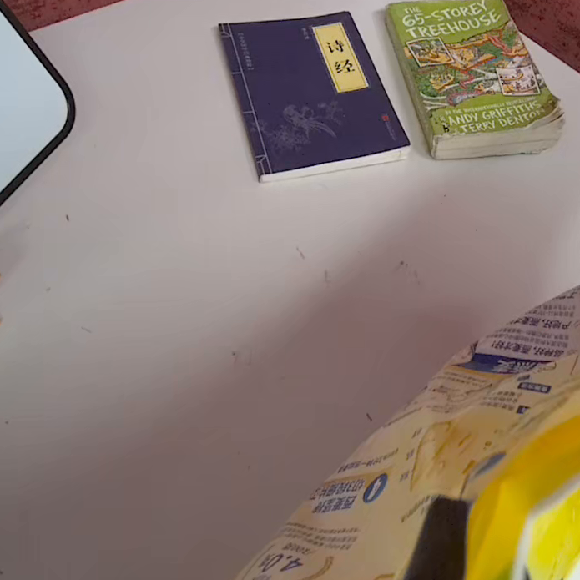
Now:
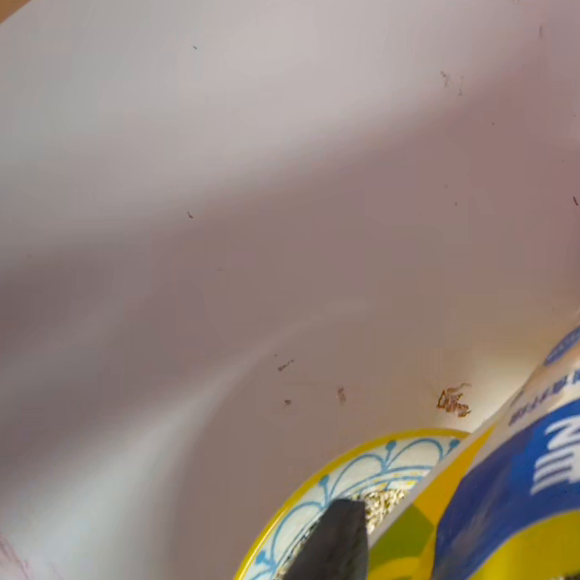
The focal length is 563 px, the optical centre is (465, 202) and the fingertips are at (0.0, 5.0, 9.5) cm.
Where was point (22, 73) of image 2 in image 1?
out of view
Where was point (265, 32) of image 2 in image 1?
[67, 383]
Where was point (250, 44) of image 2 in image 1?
[54, 400]
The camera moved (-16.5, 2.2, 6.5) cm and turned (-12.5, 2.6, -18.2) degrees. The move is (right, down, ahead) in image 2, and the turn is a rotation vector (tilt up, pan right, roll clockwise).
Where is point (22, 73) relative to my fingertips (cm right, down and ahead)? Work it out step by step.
Match in image 1: out of view, so can't triangulate
Estimated depth ≈ 21.2 cm
Right of the camera ≈ -16.7 cm
Down from the camera ≈ -4.6 cm
From the fingertips = (right, down, depth) - fingertips = (-16.7, -4.6, 21.2) - (0.0, 5.0, 9.5) = (-16.7, -9.6, 11.7) cm
Between the fingers? no
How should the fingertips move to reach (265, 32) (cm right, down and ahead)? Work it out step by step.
Match in image 1: (67, 383)
Lens distortion: small
With the camera's turn undone = (67, 383) rotated by (12.5, -2.6, 18.2) degrees = (18, 124)
Shift in x = 18 - 265 = -247 px
Pixels from centre = 18 - 465 = -447 px
Depth = (focal length · move right - pixels from centre · move ahead) / shift = (563 · (-16.5) - (-447) · 6.5) / (-247) = (-9289.5 - (-2905.5)) / (-247) = -6384 / (-247) = 25.8 cm
Right of the camera ≈ -9.2 cm
Down from the camera ≈ -7.3 cm
From the fingertips = (right, down, depth) - fingertips = (-9.2, -7.3, 25.8) - (0.0, 5.0, 9.5) = (-9.2, -12.3, 16.3) cm
Between the fingers? no
